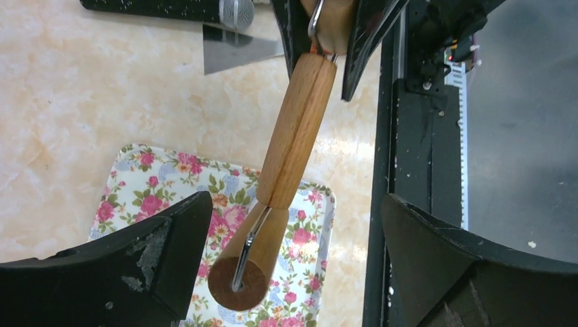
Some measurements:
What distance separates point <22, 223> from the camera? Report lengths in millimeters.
352 mm
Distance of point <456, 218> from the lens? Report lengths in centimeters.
45.5 cm
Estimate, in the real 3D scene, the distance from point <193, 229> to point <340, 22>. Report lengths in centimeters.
11.7 cm
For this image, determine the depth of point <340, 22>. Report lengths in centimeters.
14.1 cm
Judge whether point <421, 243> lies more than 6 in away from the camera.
No
